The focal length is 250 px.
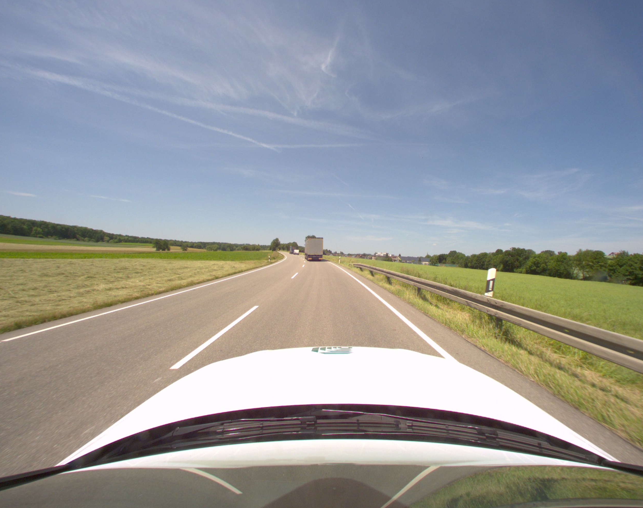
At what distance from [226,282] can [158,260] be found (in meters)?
36.9

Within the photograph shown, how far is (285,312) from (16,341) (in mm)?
4981

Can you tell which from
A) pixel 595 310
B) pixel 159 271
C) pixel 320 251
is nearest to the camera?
pixel 595 310

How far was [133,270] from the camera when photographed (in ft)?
91.1

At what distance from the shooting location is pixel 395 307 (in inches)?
270

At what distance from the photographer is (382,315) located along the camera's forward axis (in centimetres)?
598

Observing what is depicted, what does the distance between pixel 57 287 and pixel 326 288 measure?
18.0m

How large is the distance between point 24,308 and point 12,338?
926 cm

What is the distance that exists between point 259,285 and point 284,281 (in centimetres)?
156

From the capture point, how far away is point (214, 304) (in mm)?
7836

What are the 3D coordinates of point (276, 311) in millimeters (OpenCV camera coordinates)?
(-1166, 1497, 6588)

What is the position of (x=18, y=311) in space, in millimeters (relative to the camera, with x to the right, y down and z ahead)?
(-11743, 2189, 10094)

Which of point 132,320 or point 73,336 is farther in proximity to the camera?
point 132,320

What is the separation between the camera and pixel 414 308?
6.61 meters

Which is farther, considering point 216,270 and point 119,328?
point 216,270

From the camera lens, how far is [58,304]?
11.5 m

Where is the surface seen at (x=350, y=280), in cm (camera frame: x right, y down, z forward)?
(161, 143, 1353)

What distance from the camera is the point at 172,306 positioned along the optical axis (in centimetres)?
755

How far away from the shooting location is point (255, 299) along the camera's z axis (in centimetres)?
846

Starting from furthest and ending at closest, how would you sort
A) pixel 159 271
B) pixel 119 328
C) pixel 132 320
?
pixel 159 271 > pixel 132 320 > pixel 119 328

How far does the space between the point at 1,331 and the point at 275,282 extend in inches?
346

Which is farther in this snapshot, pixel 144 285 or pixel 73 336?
pixel 144 285

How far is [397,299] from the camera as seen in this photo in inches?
313
